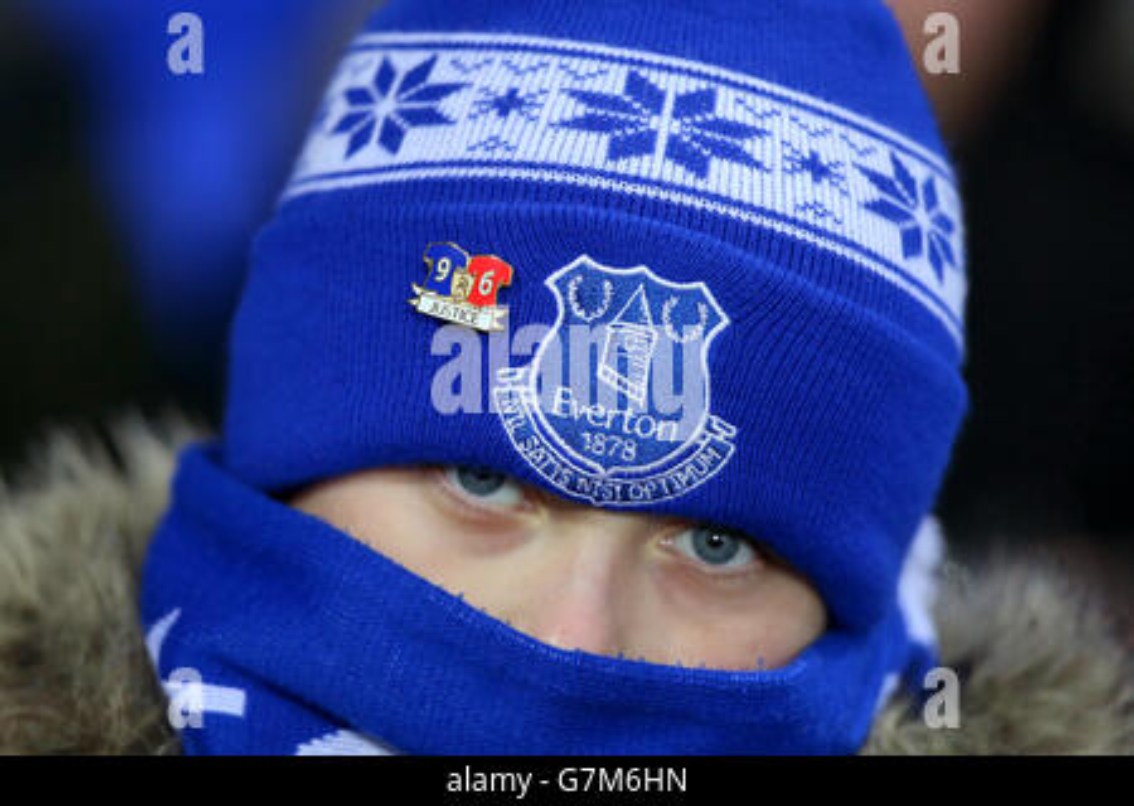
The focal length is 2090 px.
Please report the distance between the lens and the pin badge @ (462,288). Give it in cm. Round it. Write numbers in words.
Answer: fifty-three centimetres
Planning a pinch grasp on the pin badge @ (462,288): how wide is it, in cm? Round it. Write numbers in words.
Answer: two centimetres
width of the everton club crest badge @ (621,389), in cm? Round it. Write numbers in words.
Answer: six centimetres
